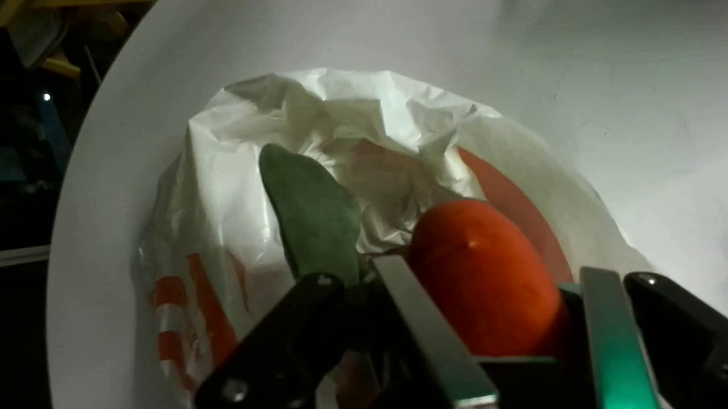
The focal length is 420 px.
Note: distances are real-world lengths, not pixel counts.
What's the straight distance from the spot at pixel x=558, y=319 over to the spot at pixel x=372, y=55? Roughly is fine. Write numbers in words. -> twenty-eight centimetres
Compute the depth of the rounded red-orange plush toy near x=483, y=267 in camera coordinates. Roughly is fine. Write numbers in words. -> twelve centimetres
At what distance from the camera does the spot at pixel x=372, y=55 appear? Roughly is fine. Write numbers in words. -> thirty-four centimetres
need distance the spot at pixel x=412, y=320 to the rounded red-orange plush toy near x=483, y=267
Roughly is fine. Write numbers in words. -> three centimetres
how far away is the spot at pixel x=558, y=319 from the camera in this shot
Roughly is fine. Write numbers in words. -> ten centimetres
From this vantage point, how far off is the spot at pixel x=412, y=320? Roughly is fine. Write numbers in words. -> ten centimetres
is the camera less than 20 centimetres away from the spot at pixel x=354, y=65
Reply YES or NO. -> NO
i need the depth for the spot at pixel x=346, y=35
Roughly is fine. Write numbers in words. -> thirty-five centimetres
